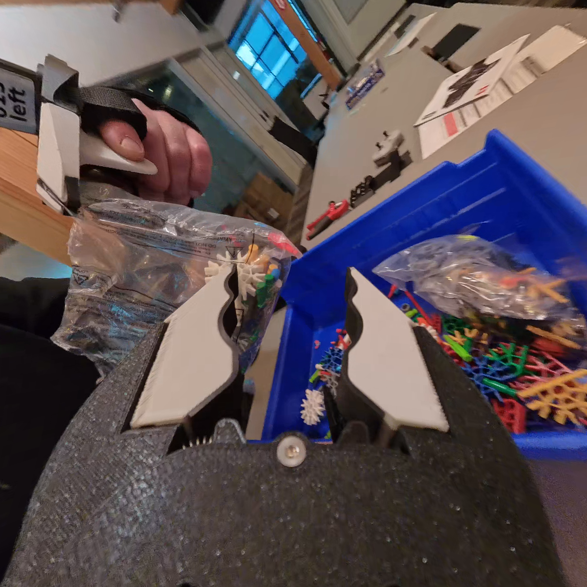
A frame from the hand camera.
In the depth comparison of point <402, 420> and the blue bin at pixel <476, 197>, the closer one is point <402, 420>.
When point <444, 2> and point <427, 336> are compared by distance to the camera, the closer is point <427, 336>.
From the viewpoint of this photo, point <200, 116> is 11.1 ft away.
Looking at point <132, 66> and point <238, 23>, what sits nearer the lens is point <132, 66>.
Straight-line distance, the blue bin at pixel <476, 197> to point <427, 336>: 0.7 ft.
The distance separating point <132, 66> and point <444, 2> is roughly 13.4 ft.
